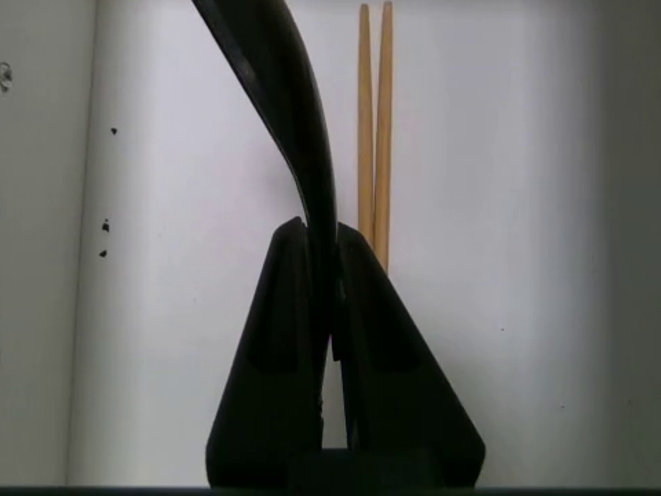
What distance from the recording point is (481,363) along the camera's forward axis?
20.9cm

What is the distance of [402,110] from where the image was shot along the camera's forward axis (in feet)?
0.698

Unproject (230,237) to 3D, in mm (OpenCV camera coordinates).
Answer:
(-48, -5, 211)

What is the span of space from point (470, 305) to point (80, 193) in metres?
0.191

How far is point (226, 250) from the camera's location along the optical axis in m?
0.211

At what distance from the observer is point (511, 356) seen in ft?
0.681

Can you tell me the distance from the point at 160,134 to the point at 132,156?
17mm

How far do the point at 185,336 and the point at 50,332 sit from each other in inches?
2.28

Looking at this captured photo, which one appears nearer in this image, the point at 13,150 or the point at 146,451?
the point at 13,150

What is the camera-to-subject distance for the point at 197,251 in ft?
0.691

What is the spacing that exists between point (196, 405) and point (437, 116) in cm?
17.6

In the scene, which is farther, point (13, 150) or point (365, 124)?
point (365, 124)

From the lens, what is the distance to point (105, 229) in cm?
20.9

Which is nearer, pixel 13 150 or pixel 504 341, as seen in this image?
pixel 13 150

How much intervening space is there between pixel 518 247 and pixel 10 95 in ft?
0.705

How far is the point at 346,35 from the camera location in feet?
0.691

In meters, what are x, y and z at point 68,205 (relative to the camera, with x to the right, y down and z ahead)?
(-0.119, -0.019, 0.193)

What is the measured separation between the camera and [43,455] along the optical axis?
6.85 inches

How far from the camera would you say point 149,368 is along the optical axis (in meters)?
0.206

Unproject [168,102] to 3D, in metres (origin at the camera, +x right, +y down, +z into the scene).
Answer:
(-0.080, -0.072, 0.215)
